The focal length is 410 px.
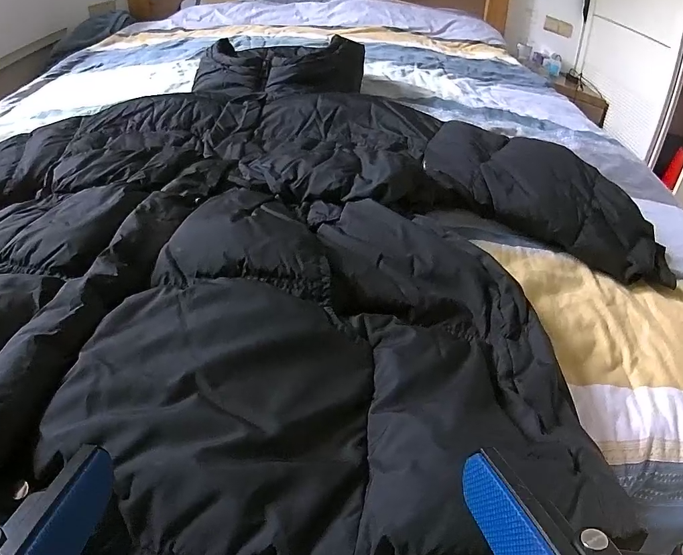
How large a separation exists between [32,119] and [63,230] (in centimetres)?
68.8

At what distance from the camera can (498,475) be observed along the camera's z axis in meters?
0.09

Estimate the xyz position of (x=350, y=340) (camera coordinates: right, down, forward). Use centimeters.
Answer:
(0.5, 3.6, 23.7)

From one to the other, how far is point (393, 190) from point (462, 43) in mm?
1376

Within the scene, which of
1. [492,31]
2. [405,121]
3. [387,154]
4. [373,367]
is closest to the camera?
[373,367]

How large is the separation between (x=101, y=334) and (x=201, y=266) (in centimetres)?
8.5

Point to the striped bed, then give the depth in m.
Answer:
(615, 342), 0.345 m

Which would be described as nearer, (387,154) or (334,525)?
(334,525)

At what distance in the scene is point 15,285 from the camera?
21.9 cm

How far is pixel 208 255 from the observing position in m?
0.27

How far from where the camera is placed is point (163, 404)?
0.17 m

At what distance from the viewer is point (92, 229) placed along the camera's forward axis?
28.7cm

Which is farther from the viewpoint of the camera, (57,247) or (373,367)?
(57,247)

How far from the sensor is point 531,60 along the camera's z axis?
172.4 cm

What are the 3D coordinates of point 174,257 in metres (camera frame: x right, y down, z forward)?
(-0.116, -0.016, 0.272)

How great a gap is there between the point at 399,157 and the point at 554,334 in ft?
0.72

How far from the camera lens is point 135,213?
1.000 feet

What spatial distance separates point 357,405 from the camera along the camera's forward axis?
0.20 m
